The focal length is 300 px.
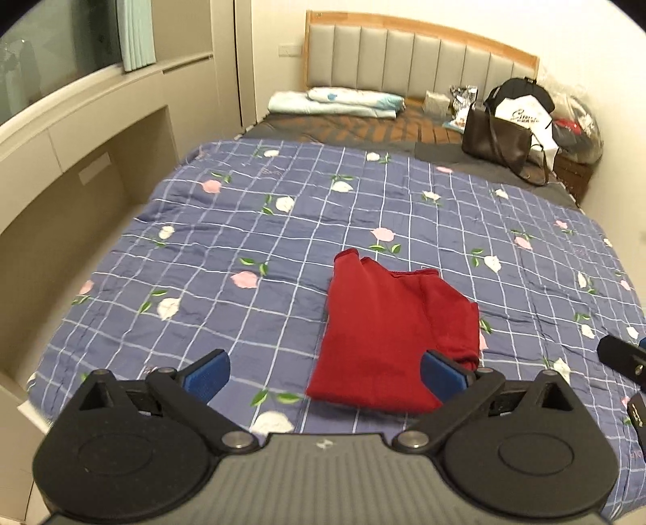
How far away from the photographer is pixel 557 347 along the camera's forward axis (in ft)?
1.455

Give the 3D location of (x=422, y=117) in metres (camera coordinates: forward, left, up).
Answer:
(1.339, -0.505, 0.848)

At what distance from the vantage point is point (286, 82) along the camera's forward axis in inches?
71.51

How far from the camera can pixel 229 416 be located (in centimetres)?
36.2

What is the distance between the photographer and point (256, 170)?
2.539 ft

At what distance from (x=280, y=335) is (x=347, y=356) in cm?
13.3

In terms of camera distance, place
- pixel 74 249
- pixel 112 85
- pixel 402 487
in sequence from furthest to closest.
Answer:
pixel 74 249 > pixel 112 85 > pixel 402 487

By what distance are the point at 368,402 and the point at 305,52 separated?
189.6 cm

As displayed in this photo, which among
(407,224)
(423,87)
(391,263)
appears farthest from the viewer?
(423,87)

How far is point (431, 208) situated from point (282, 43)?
1.814 meters

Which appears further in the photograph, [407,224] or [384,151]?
[384,151]

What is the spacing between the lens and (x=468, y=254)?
1.998 ft

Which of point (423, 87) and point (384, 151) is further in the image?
point (423, 87)

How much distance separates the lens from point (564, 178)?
1427 millimetres

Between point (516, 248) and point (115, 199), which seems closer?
point (516, 248)

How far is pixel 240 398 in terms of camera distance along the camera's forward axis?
0.384m

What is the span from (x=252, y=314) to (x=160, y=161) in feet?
4.318

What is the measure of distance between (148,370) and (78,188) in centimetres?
144.6

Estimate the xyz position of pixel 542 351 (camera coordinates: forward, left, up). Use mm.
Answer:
(442, -405, -133)

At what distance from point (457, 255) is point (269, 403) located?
47.8 cm

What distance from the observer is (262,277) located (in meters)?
0.543

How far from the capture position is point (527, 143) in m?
0.927

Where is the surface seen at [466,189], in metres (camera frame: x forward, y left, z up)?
(0.777, -0.407, 0.265)
